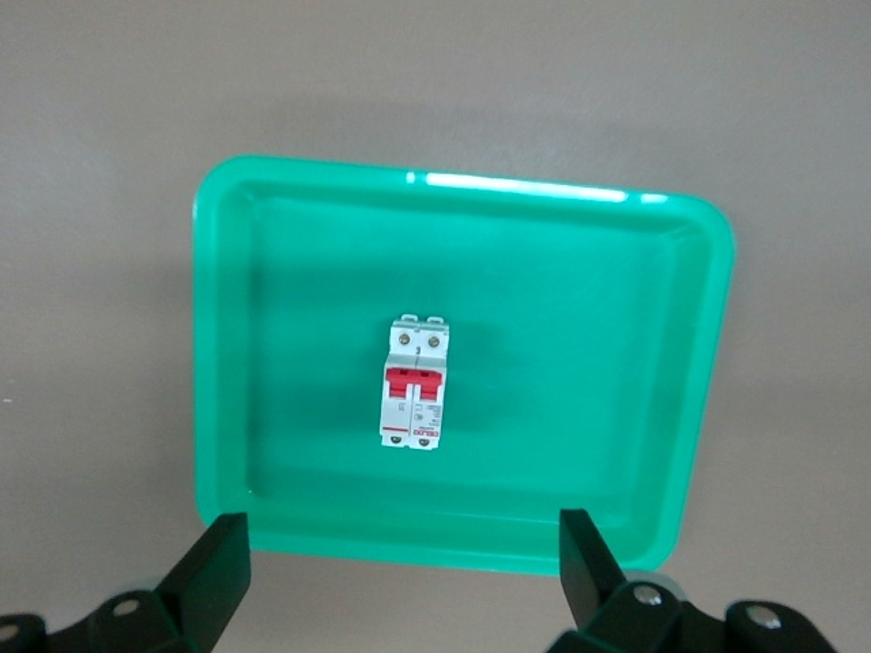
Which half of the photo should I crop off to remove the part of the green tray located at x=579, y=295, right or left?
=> Right.
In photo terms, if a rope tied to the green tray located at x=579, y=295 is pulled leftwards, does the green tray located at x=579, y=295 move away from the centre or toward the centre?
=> Toward the centre.
